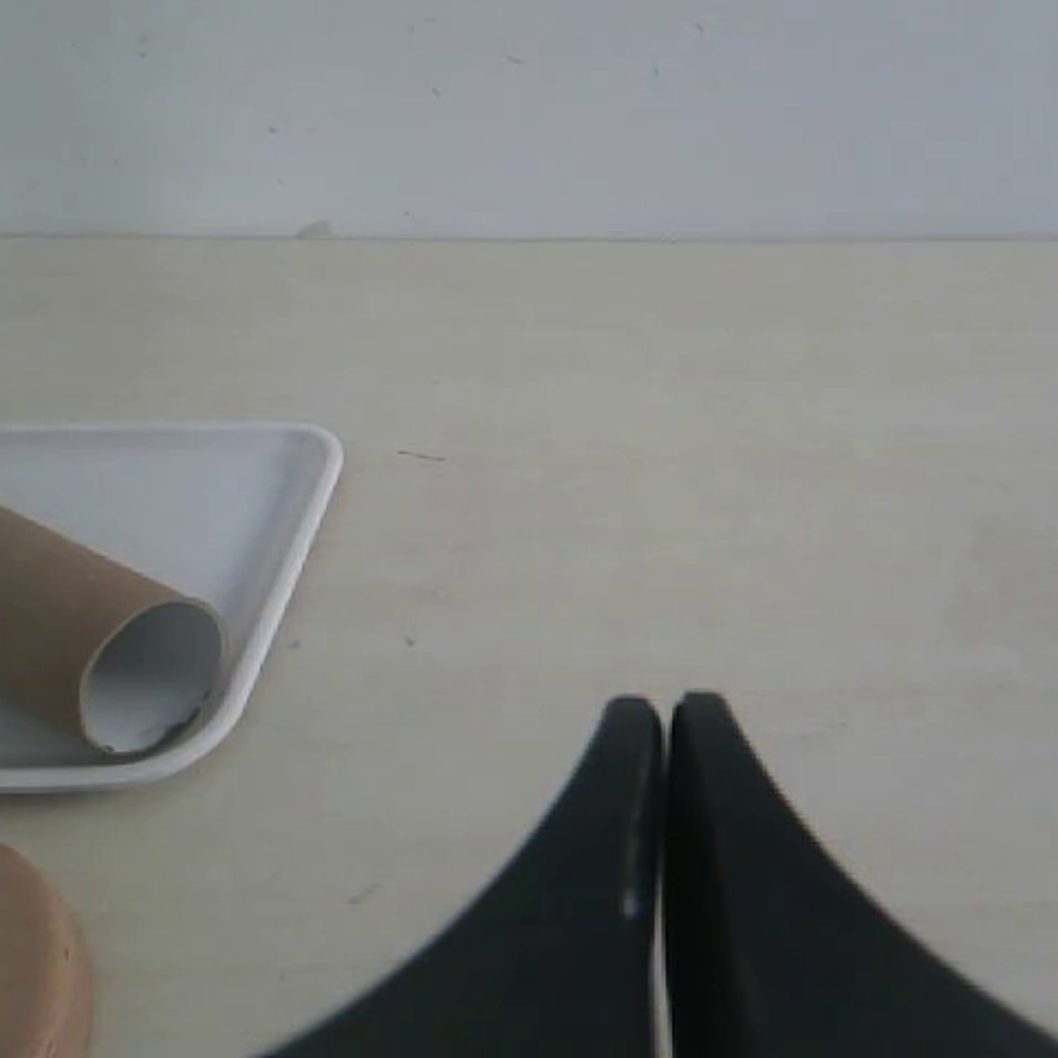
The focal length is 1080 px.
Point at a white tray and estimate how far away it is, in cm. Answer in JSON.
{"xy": [206, 505], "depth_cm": 44.3}
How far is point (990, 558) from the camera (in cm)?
41.3
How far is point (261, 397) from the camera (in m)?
0.517
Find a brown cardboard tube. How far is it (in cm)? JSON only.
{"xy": [84, 640], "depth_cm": 31.8}
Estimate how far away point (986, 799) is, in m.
0.322
